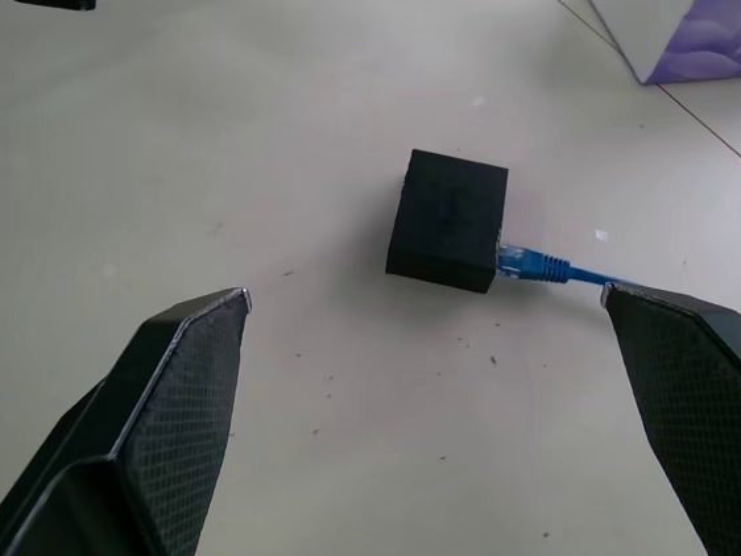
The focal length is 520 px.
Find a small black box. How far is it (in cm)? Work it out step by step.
Position in the image: (448, 224)
Endpoints: (398, 210), (500, 232)
Size in pixels = sqrt((500 - 398)^2 + (232 - 210)^2) = 104 px
Actual size ≈ 4.2 cm
Distance from the camera = focal length * actual size / size in pixels = 520 * 4.2 / 104 = 21.0 cm
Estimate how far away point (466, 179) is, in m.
0.223
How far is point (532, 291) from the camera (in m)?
0.217
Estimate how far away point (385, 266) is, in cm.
22.0
